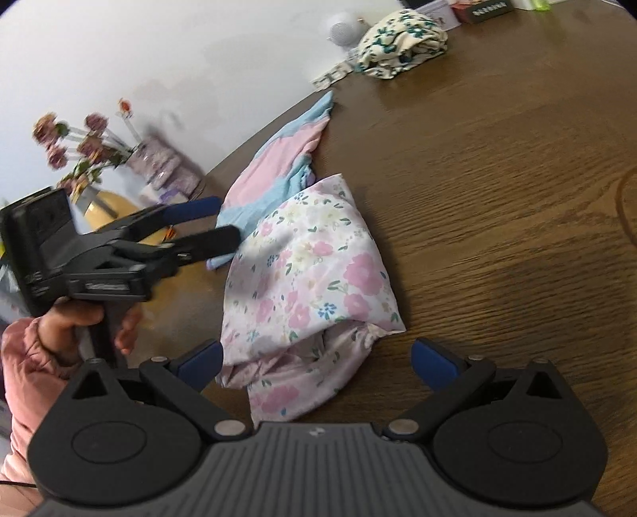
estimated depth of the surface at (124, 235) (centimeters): 19.5
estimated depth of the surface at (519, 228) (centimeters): 14.8
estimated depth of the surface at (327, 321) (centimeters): 15.3
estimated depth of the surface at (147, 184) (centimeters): 73.2
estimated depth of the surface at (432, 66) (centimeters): 32.8
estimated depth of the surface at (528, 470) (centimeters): 3.4
